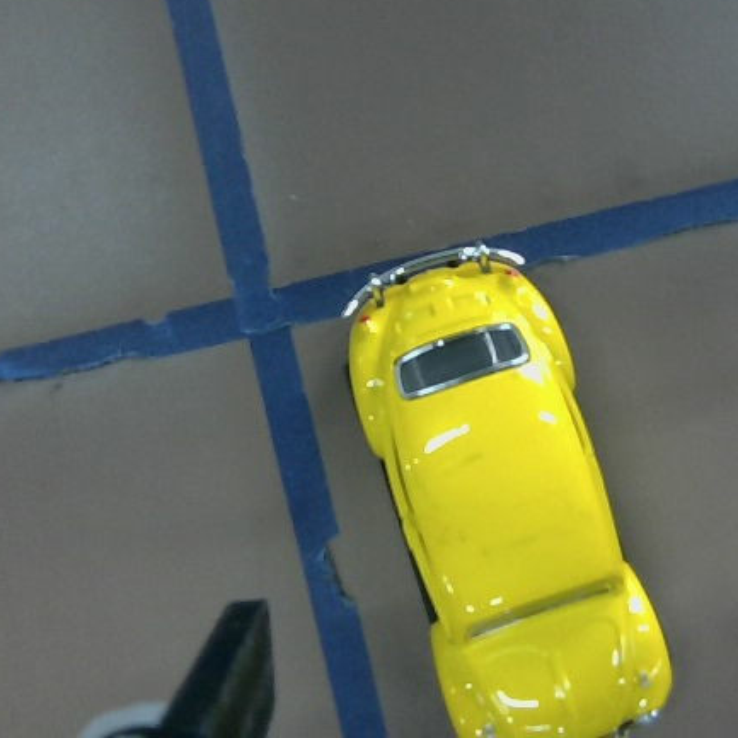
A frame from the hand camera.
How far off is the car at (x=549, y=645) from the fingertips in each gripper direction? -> right 0.008m, down 0.003m and back 0.007m
